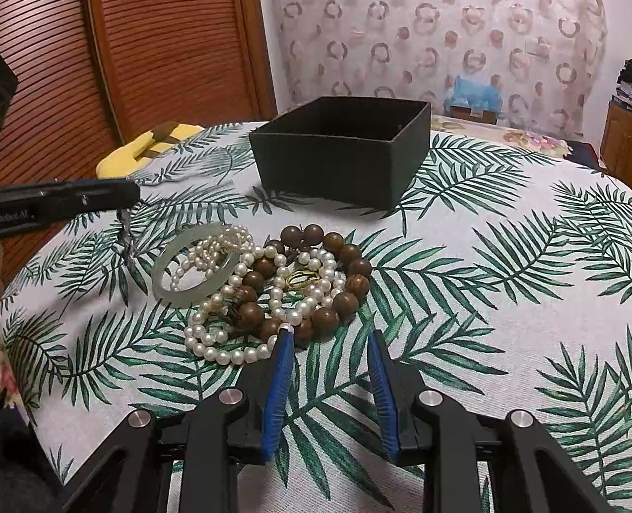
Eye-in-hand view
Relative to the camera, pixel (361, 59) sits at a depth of 181 cm.
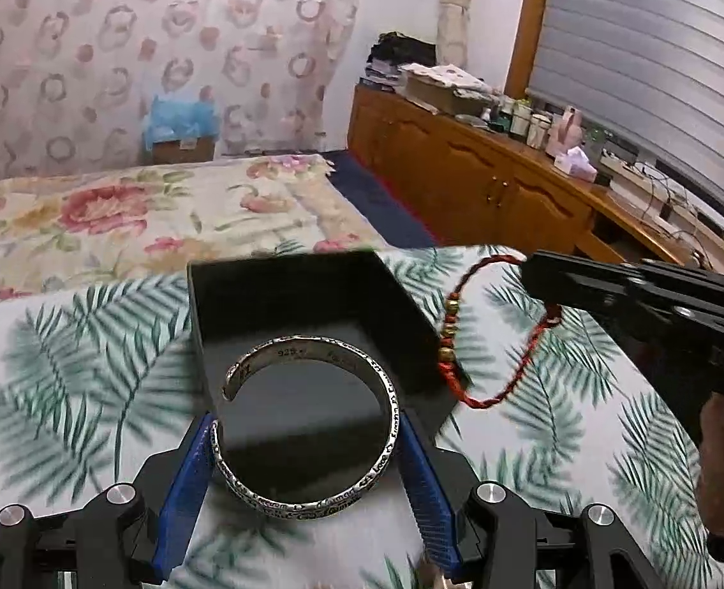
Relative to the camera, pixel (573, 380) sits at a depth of 31 cm.
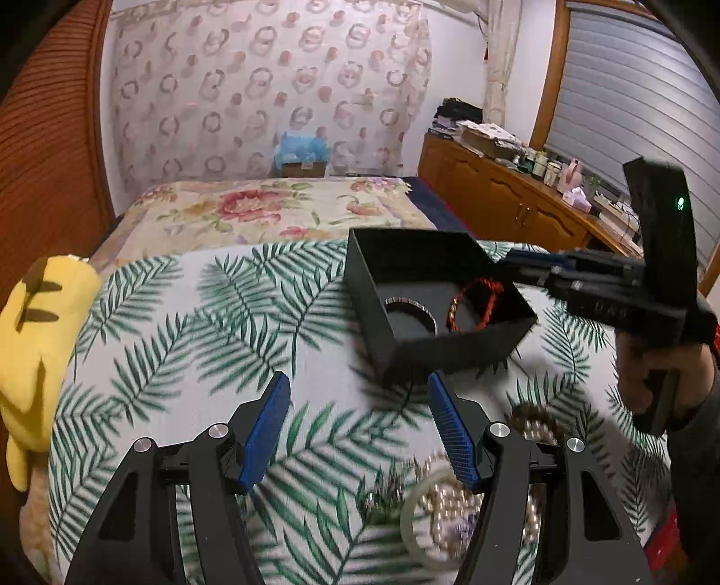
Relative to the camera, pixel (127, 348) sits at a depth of 18 cm.
